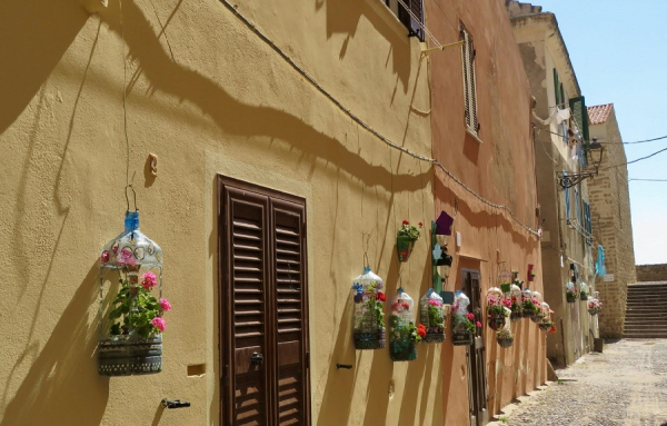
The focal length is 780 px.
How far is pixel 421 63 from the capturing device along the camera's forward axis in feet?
28.7

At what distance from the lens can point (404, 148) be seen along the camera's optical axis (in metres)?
7.95

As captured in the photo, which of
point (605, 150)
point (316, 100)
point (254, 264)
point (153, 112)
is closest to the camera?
point (153, 112)

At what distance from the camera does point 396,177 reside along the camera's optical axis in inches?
302

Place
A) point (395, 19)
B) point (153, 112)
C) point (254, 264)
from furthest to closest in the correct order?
point (395, 19)
point (254, 264)
point (153, 112)

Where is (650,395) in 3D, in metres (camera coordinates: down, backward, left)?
(3.12, -13.29, -5.43)

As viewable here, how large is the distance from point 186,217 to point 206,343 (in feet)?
2.34

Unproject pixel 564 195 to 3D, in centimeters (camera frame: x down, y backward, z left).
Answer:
(-49, -2127, -631)

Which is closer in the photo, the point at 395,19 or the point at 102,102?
the point at 102,102

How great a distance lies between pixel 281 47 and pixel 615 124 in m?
32.0

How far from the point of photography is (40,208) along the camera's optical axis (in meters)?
3.26

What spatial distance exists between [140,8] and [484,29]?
358 inches

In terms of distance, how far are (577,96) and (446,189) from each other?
18278mm

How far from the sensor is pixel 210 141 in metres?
4.54

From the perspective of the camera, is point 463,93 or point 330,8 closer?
point 330,8

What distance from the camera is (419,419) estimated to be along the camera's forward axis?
7.83m

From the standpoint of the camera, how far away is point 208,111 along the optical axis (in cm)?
454

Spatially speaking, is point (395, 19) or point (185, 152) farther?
point (395, 19)

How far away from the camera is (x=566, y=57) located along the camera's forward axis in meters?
22.4

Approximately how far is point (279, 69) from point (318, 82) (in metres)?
0.67

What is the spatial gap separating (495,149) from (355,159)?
636 cm

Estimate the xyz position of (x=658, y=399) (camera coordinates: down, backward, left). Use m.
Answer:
(3.04, -12.63, -5.29)

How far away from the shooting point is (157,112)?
161 inches
